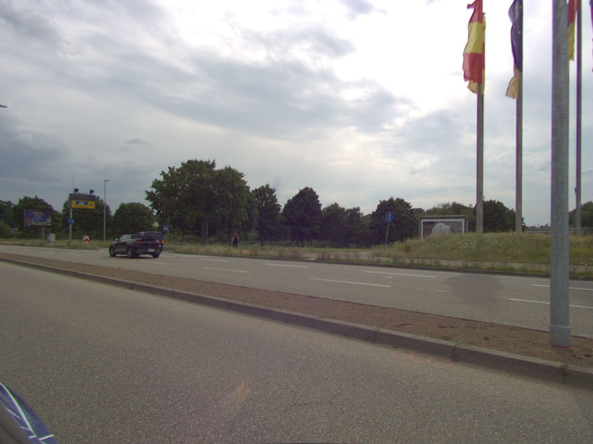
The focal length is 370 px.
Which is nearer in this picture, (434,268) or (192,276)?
(192,276)

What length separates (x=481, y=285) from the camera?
10.9 metres

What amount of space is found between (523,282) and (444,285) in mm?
3264

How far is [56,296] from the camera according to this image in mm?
9022

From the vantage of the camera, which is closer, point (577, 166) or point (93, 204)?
point (577, 166)

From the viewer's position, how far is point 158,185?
1981 inches

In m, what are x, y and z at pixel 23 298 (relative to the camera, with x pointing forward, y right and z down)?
(8.89, -6.39, 1.74)

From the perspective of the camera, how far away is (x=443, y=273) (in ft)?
50.0

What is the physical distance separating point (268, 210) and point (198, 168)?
78.8 feet

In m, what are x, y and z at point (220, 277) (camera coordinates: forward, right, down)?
(12.86, -2.62, 1.87)

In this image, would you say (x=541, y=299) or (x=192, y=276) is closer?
(x=541, y=299)

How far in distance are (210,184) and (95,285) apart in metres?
41.0

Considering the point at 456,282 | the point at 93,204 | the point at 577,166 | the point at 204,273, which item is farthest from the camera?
the point at 93,204

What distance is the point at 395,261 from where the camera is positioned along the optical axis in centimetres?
1828

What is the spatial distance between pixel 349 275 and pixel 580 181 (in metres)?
19.9

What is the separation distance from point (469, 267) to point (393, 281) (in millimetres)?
5766

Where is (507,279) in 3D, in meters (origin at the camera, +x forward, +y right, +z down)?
(13.24, 7.71, 2.03)

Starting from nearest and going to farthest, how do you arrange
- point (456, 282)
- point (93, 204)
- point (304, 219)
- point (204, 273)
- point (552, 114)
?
1. point (552, 114)
2. point (456, 282)
3. point (204, 273)
4. point (93, 204)
5. point (304, 219)

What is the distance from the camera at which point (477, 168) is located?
28.1 metres

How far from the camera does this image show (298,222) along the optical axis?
77429 millimetres

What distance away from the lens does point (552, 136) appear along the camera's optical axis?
3960 mm

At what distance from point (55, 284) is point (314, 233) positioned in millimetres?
66836

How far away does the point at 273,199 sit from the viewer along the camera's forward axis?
240ft
